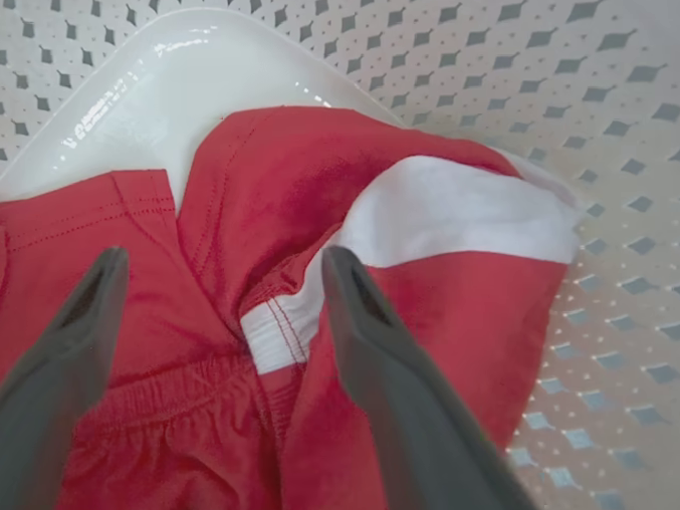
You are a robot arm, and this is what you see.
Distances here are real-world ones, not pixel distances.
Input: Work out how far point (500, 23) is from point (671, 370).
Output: My estimate is 4.5 in.
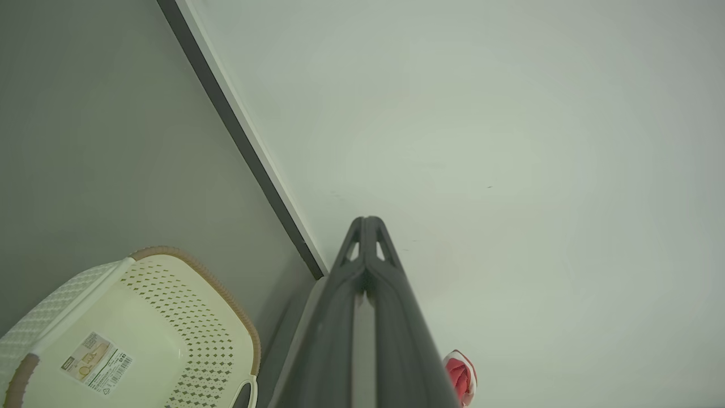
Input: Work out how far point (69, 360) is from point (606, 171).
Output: My estimate is 40.3 in.
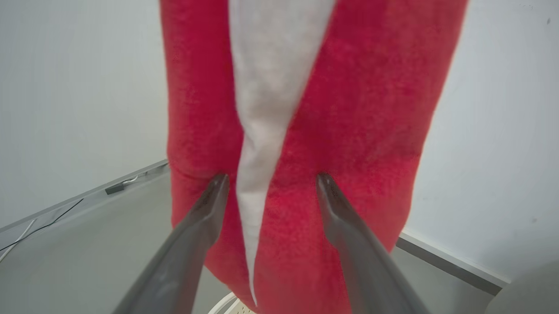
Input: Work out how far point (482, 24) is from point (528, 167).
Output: My estimate is 10.9 in.
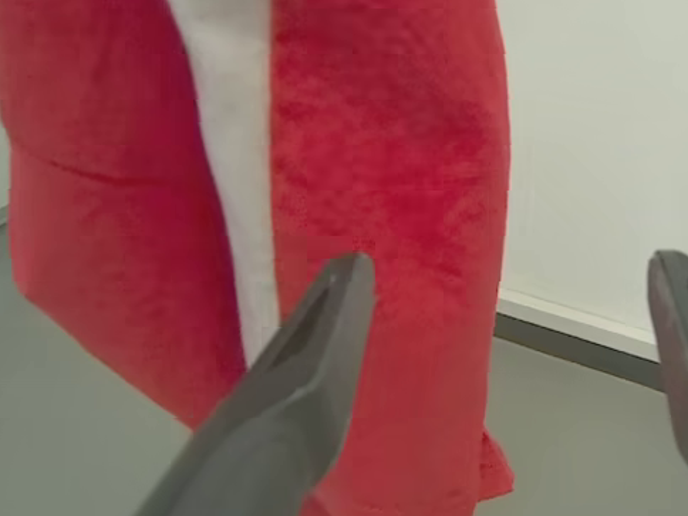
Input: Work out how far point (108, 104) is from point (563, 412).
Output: My estimate is 24.0 in.
